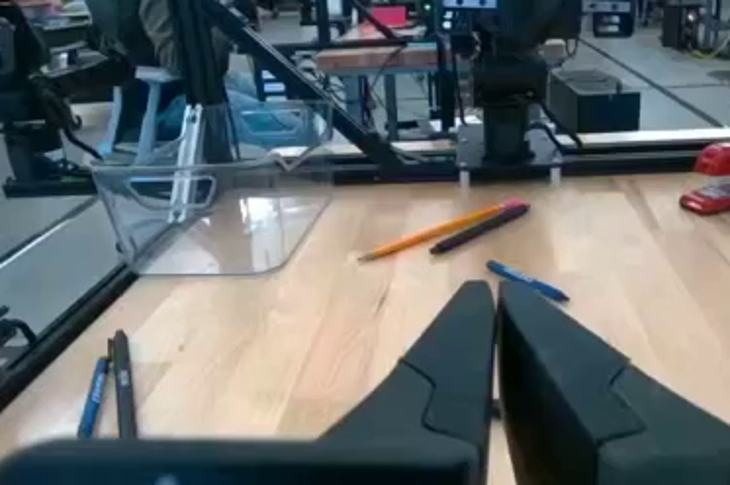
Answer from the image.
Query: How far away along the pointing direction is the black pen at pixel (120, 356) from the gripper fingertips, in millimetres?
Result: Roughly 279 millimetres ahead of the tips.
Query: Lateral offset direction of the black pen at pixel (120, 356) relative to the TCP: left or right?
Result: Left, no doubt.
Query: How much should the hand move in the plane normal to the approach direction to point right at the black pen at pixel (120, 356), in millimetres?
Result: Go 229 millimetres to the left and 195 millimetres down.
